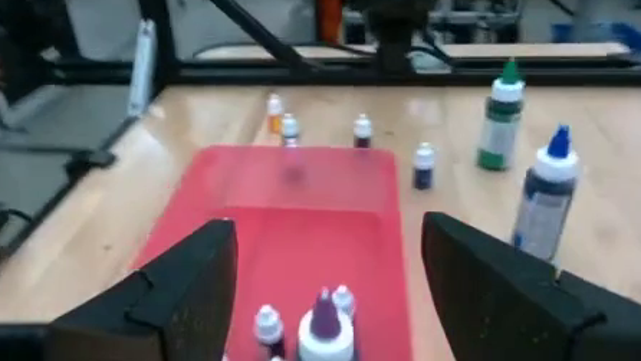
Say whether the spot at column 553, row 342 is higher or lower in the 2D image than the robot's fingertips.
The spot at column 553, row 342 is lower in the 2D image.
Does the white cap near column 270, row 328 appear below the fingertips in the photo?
Yes.
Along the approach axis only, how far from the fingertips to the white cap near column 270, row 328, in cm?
15.2 cm or so.
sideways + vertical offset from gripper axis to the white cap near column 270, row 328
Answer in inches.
Move the gripper 0.8 in left and 6.4 in down.
